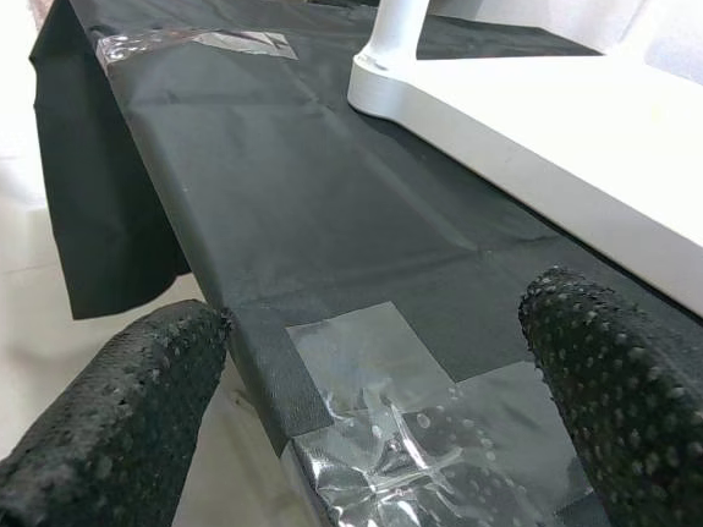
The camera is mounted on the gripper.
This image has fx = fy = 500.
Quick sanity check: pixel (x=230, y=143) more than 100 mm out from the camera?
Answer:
yes
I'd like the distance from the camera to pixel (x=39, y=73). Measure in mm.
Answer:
603 mm
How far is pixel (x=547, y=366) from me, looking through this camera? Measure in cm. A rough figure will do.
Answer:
9 cm
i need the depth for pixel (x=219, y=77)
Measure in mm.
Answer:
380 mm
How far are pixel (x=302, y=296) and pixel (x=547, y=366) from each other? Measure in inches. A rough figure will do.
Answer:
5 in
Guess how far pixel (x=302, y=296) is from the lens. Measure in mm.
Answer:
214 mm
